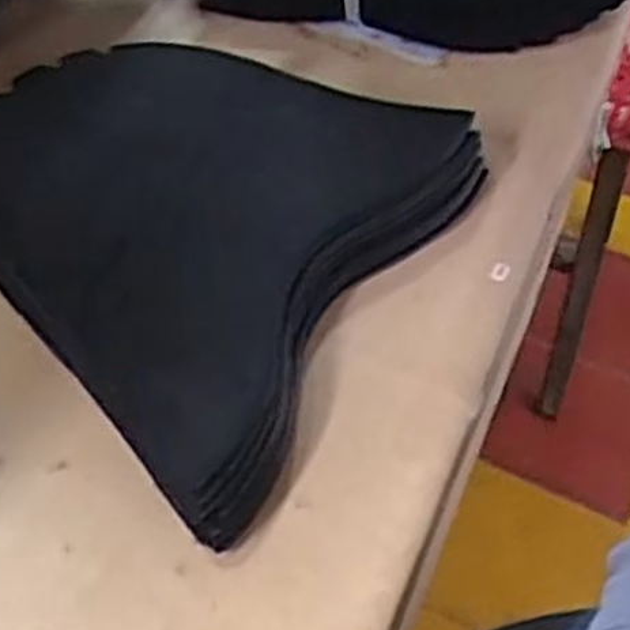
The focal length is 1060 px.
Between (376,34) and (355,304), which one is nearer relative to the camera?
(355,304)

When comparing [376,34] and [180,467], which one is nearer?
[180,467]

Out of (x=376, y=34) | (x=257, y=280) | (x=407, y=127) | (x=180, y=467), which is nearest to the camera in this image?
(x=180, y=467)

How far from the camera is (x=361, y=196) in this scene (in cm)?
53.2

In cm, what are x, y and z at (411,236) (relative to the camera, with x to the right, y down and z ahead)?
(5.0, -4.1, 55.0)

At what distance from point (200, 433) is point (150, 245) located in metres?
0.10

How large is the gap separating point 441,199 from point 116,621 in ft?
0.86

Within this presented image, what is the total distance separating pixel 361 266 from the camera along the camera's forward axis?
21.19 inches

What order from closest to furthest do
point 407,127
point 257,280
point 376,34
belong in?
point 257,280
point 407,127
point 376,34

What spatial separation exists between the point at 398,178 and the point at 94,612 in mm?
252

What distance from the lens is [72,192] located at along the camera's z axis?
1.674 feet

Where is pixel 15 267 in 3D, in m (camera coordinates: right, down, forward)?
(-0.143, -0.022, 0.497)

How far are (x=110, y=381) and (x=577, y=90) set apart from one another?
32.9cm

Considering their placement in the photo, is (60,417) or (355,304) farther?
(355,304)

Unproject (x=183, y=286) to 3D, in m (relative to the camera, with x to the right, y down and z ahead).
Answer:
(-0.062, -0.013, 0.496)

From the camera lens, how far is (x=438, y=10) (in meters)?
0.62

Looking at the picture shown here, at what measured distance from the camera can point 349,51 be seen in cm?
64.0

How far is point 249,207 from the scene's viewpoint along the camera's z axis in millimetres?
517

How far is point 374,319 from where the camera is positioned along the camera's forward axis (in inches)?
20.96

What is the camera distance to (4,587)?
445 mm

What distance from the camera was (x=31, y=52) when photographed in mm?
630

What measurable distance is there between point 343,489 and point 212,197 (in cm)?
15.2

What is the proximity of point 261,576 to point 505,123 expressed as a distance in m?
0.30
